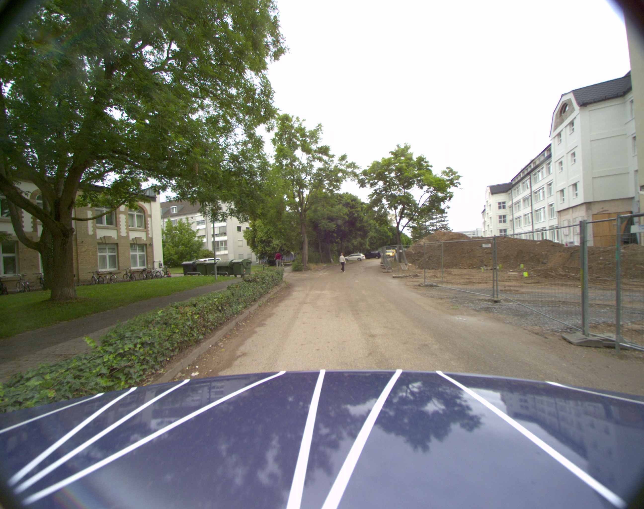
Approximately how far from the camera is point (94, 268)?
17.6 meters

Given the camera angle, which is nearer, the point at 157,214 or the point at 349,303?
the point at 349,303

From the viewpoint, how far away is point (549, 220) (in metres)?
42.2

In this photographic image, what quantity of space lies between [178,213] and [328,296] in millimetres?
58007

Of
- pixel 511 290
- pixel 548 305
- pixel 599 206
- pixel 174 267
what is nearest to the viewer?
pixel 548 305

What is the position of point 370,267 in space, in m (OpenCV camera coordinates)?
(4.99, 1.10, 24.05)

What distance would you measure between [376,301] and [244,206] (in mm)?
5446

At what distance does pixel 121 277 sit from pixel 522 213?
75.7m

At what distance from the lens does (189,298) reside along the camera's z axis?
866 centimetres

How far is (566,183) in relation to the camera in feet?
96.0

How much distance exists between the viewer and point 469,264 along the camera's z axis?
16433mm

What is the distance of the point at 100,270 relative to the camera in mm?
18394

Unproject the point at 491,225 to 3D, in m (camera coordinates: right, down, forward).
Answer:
(51.82, -9.67, 69.72)

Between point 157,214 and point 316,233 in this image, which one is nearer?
point 157,214

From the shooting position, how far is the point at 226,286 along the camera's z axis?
12.6 m

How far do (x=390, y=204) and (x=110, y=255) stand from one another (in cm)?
2420

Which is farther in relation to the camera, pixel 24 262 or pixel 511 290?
pixel 24 262

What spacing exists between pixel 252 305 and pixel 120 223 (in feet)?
65.2

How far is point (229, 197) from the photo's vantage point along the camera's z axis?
5.70m

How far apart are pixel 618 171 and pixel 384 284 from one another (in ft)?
110

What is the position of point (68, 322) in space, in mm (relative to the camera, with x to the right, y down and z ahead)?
(-6502, 1664, 5783)

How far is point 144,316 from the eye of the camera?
6.14 metres

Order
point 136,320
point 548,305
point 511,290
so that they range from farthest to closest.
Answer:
point 511,290 → point 548,305 → point 136,320
